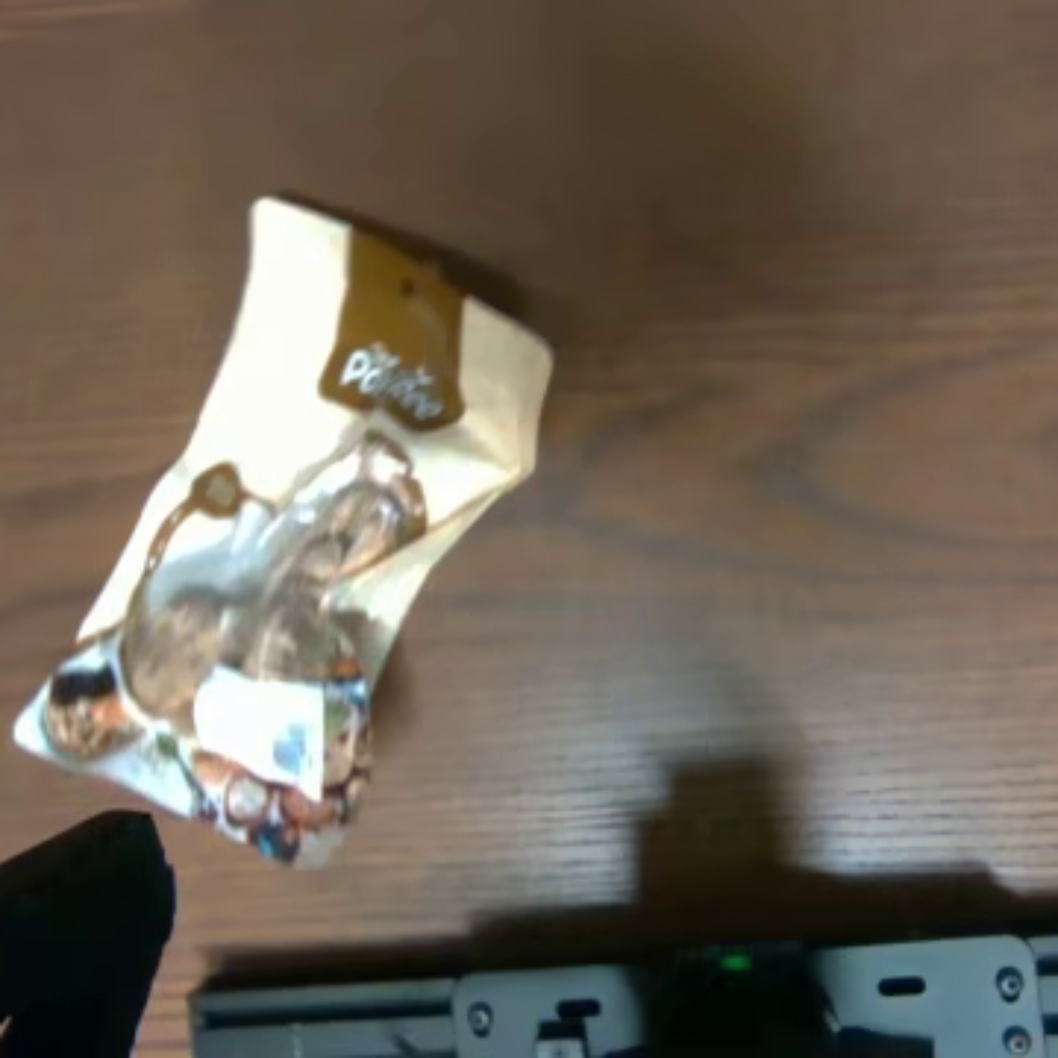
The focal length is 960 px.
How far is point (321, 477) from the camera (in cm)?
34.8
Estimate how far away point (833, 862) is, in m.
0.353
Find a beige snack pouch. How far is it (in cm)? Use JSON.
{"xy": [360, 445], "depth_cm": 33.5}
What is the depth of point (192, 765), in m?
0.346
